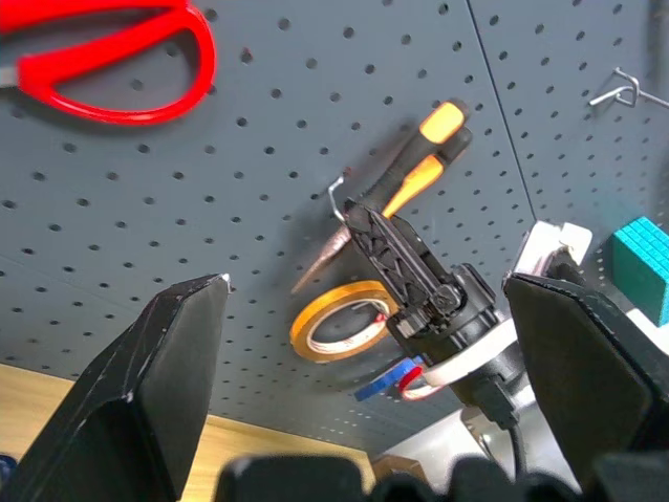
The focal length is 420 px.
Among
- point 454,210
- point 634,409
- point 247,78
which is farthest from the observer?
point 454,210

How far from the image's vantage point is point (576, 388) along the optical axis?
0.08 meters

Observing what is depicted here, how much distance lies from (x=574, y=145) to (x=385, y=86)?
0.21 metres

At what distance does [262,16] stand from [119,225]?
15.4 cm

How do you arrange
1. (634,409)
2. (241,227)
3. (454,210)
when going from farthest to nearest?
(454,210)
(241,227)
(634,409)

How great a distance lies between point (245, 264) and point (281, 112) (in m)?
0.12

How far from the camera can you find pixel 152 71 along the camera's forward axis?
7.97 inches

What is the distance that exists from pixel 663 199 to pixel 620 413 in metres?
0.55

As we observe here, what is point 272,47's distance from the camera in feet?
0.71

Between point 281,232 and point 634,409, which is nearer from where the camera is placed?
point 634,409

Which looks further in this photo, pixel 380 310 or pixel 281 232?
pixel 380 310

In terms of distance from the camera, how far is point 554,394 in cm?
8.5

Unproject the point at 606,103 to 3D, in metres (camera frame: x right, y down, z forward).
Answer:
(0.228, -0.124, 0.341)

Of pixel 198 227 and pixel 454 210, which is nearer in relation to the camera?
pixel 198 227

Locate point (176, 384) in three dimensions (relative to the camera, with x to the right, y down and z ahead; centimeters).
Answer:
(-2.8, 2.4, 7.3)

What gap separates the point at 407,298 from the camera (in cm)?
22.2

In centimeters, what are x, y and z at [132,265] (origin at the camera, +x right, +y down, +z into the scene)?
(-14.1, 1.0, 28.7)

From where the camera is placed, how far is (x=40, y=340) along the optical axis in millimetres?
308

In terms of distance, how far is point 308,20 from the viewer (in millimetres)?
212

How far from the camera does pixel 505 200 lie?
0.39 metres

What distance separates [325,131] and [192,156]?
0.08 metres

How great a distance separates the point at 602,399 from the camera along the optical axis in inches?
2.78

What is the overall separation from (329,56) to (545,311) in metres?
0.19
